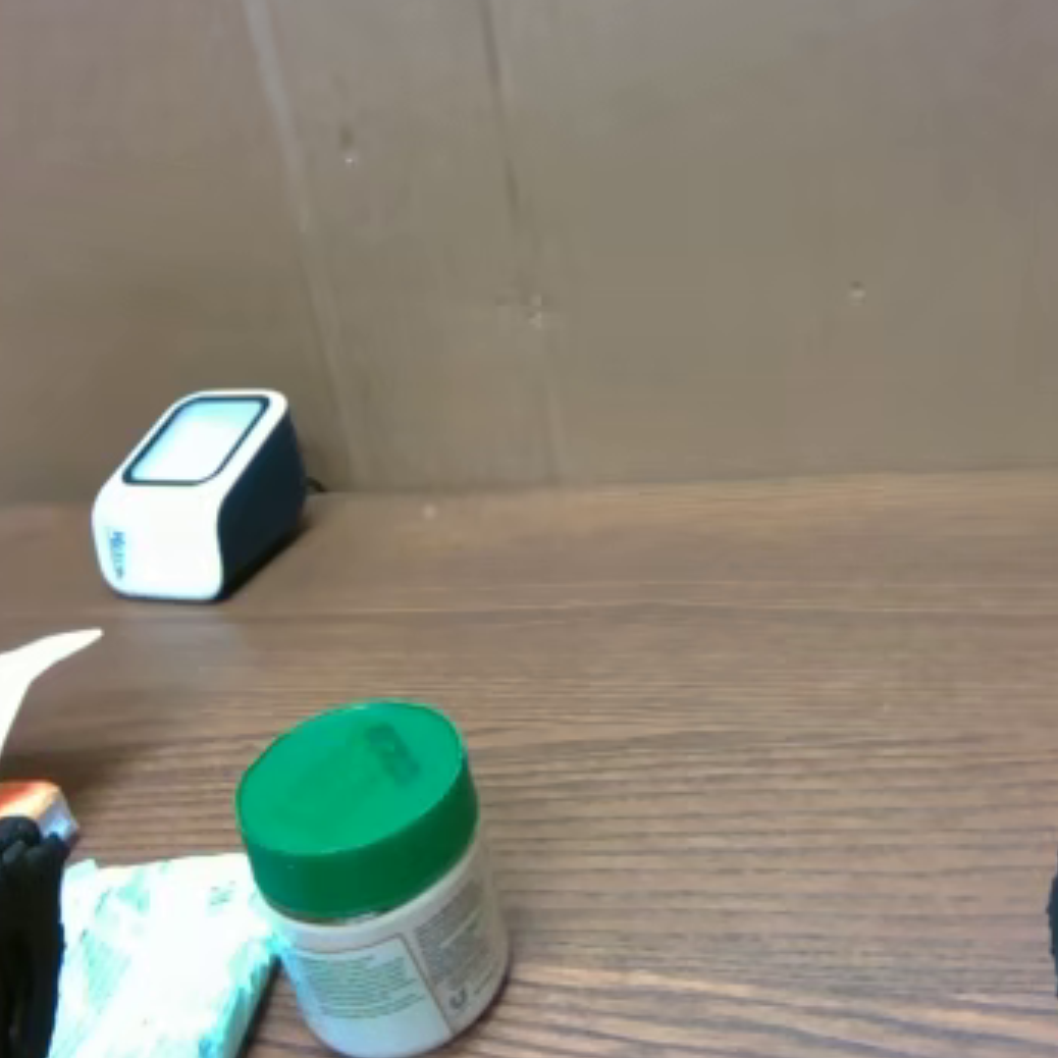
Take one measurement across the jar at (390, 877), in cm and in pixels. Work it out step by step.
True span ≈ 6.1 cm
Endpoints: (266, 909), (485, 854)
Span in the image = √((485 − 266)² + (909 − 854)²) = 226 px
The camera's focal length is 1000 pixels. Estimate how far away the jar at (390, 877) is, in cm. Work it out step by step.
Distance from the camera = focal length × true span / span in the image = 1000 × 6.1 / 226 = 27.0 cm
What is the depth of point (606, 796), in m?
0.384
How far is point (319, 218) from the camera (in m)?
0.629
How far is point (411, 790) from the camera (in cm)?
27.3
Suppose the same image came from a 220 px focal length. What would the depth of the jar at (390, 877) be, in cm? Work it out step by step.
Distance from the camera = focal length × true span / span in the image = 220 × 6.1 / 226 = 5.9 cm
